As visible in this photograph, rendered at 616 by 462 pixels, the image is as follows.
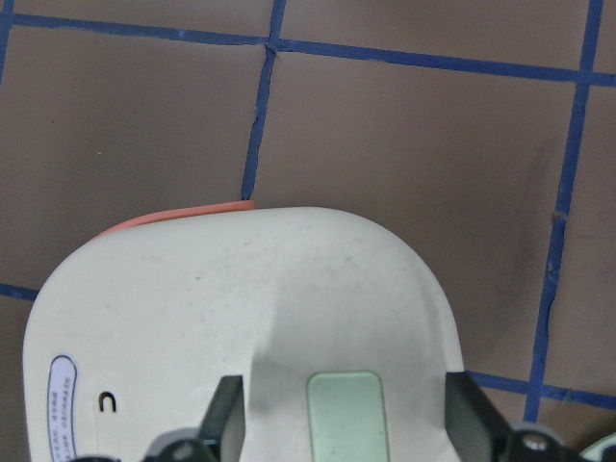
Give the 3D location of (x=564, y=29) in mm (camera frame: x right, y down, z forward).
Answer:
(192, -152, 338)

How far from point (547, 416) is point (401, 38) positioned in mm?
313

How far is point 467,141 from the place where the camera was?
0.346 metres

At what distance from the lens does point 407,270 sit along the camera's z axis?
0.579ft

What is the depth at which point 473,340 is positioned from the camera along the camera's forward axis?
1.124ft

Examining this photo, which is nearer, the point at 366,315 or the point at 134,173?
the point at 366,315

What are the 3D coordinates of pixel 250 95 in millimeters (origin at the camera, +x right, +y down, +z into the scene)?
(-52, -109, 367)

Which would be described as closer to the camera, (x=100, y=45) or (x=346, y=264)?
(x=346, y=264)

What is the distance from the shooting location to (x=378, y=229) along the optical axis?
0.608ft

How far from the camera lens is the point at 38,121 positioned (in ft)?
1.282

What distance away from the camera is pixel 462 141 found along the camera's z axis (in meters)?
0.346

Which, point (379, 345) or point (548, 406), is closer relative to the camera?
point (379, 345)

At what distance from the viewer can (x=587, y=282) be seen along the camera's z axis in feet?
1.093

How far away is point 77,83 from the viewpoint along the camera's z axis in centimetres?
38.6

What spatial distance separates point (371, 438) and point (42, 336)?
0.141 meters

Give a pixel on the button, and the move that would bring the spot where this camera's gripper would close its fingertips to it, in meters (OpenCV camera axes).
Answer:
[346,414], offset (0.002, 0.011, 0.009)

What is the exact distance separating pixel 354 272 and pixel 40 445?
0.149 m

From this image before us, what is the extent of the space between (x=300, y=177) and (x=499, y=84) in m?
0.170
